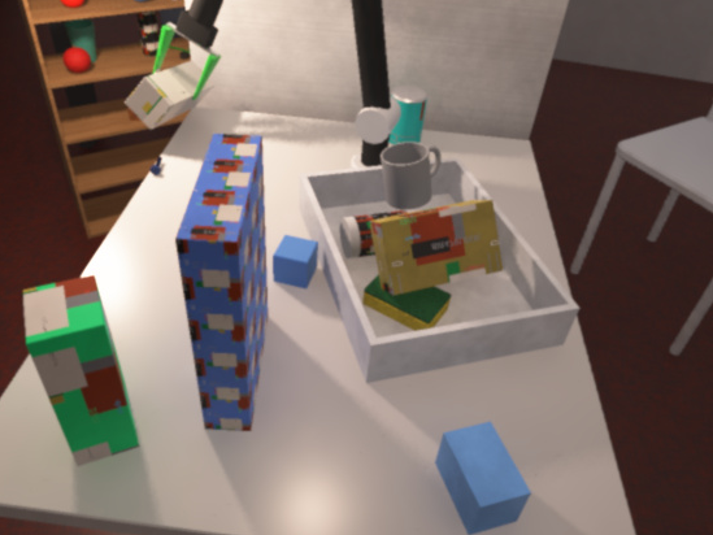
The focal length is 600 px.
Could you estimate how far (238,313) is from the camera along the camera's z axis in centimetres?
59.7

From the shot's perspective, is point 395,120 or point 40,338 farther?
point 395,120

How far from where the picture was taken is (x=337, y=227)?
104.4 centimetres

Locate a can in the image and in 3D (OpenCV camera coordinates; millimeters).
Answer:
(411, 114), at (111, -310, 1219)

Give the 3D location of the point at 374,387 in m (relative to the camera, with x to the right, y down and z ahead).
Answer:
(0.024, 0.158, 0.796)

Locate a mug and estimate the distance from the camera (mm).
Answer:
[408, 178], 963 mm

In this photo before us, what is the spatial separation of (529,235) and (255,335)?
0.57 meters

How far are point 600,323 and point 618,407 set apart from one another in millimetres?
298

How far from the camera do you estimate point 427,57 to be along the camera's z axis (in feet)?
4.23

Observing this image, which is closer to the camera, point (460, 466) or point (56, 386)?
point (56, 386)

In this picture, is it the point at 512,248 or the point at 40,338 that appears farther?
the point at 512,248

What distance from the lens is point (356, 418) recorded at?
2.485 feet

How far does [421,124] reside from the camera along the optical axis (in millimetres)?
1249

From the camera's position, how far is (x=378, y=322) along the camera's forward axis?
88.1 centimetres

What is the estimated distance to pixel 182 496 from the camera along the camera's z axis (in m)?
0.66

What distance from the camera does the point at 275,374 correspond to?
79.9 cm

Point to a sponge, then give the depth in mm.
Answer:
(408, 305), 866 mm

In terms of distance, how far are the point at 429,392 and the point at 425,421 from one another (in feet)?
0.15

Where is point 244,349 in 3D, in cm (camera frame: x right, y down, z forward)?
(-11.8, 8.7, 63.3)

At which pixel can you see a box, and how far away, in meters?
[79, 368], 0.588 meters

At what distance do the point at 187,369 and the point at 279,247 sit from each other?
9.06 inches
